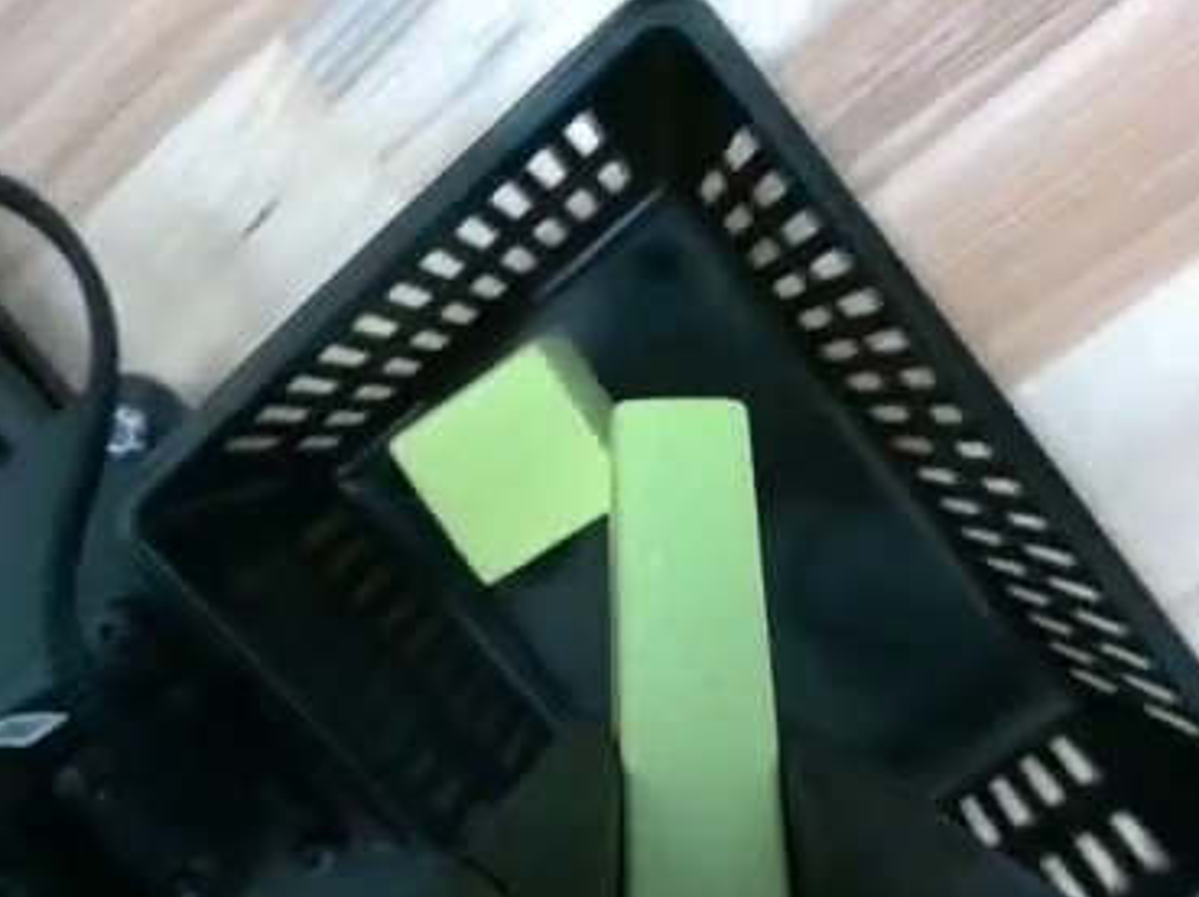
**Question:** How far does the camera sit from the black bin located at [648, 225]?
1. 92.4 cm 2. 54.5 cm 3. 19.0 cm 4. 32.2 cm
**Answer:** 3

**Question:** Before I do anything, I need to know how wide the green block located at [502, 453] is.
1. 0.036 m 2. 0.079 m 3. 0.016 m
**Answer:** 1

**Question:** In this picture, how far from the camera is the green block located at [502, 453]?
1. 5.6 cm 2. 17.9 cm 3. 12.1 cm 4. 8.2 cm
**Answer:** 2

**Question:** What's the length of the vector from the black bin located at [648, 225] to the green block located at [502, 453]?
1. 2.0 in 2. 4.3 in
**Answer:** 1

